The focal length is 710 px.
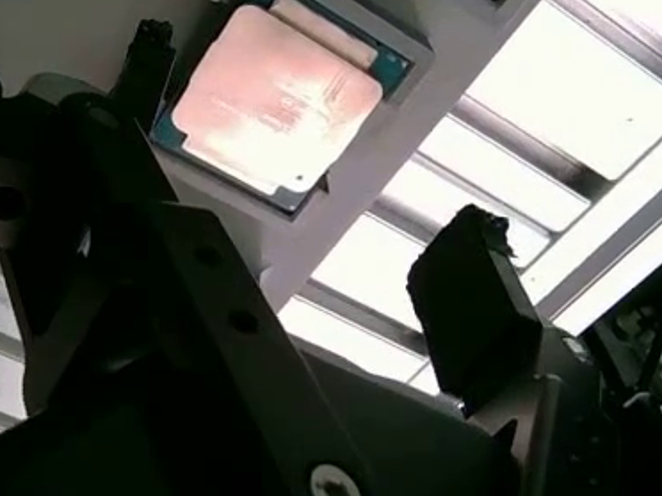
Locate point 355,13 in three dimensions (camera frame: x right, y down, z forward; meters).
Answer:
(0.006, -0.056, 0.166)

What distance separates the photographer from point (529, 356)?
12.0 centimetres

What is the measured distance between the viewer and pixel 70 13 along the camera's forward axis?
0.560 ft

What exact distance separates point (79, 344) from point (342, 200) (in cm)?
12.3

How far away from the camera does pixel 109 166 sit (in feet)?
0.319

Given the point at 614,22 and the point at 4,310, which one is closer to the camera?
the point at 614,22

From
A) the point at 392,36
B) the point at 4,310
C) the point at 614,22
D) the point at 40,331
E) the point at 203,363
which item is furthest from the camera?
the point at 4,310

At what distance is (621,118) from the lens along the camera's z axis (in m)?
0.209

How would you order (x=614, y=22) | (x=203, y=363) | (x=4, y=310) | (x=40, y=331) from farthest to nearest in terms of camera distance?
(x=4, y=310)
(x=614, y=22)
(x=40, y=331)
(x=203, y=363)

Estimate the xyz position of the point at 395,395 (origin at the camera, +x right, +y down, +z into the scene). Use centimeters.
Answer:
(0.8, 1.8, 9.1)

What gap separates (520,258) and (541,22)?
0.262 ft

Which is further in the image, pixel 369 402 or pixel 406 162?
pixel 406 162

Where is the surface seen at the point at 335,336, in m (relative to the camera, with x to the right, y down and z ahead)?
(0.001, 0.031, 0.255)

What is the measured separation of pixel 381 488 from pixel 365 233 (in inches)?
6.10

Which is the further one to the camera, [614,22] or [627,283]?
[627,283]

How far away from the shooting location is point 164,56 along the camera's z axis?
5.07 inches

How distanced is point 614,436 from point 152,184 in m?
0.073

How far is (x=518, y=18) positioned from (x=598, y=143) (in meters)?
0.053

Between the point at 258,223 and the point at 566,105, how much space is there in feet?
0.311

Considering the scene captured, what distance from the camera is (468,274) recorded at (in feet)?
0.458

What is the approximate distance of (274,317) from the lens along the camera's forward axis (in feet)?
0.270

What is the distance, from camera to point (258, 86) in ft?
0.564

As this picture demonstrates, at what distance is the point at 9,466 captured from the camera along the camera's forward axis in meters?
0.061
